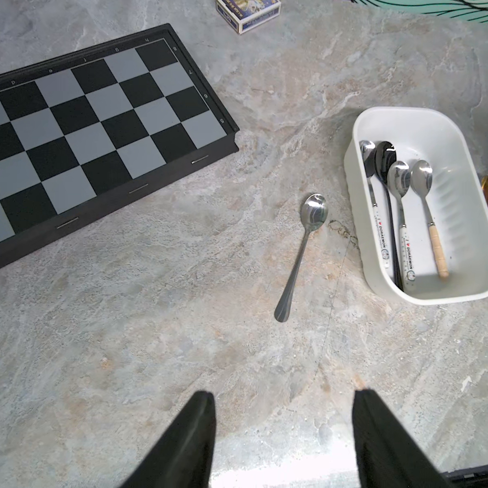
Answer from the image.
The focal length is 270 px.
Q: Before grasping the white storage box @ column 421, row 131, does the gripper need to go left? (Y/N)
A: N
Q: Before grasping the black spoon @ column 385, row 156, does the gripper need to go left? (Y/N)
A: N
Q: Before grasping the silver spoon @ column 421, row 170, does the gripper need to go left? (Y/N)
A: N
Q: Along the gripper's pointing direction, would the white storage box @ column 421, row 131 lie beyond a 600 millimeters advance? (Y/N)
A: N
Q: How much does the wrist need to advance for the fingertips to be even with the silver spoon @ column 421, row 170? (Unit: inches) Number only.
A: 13.7
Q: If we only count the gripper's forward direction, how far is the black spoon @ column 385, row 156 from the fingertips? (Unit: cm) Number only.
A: 34.9
